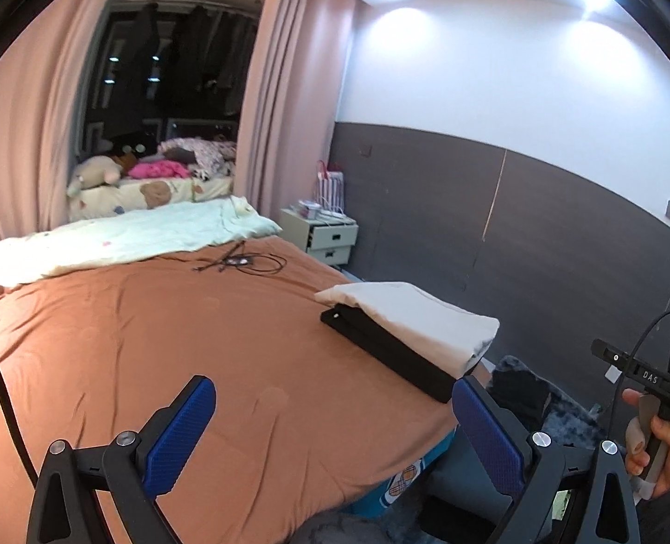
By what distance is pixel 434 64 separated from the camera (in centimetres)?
141.7

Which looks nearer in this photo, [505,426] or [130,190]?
[505,426]

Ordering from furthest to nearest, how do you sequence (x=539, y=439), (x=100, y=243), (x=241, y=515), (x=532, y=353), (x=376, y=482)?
(x=532, y=353)
(x=100, y=243)
(x=376, y=482)
(x=241, y=515)
(x=539, y=439)

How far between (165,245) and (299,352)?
75.8 cm

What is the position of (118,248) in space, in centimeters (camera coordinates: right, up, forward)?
(-85.9, 11.3, 89.9)

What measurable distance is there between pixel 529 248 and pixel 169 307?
1573 mm

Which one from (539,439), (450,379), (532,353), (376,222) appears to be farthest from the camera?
(376,222)

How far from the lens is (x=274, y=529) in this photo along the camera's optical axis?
0.262 metres

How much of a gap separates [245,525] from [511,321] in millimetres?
1535

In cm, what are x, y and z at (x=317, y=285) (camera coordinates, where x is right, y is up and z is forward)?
(-6.0, -4.5, 97.3)

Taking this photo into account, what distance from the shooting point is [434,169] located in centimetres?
155.7

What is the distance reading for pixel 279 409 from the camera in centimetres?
47.9

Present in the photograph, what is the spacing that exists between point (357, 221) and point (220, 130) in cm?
140.3

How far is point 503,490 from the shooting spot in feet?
0.185

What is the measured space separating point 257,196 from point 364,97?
1084 millimetres

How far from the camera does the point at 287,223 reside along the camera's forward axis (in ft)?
6.200

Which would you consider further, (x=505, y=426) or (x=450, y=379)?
(x=450, y=379)

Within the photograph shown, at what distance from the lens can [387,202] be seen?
6.005 ft

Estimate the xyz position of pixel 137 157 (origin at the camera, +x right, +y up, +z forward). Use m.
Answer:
(-1.455, 0.882, 1.621)

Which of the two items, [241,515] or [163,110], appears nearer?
[241,515]

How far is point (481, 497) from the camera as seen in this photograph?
498 mm

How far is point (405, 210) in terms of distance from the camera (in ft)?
5.716

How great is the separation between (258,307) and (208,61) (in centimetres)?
193.9
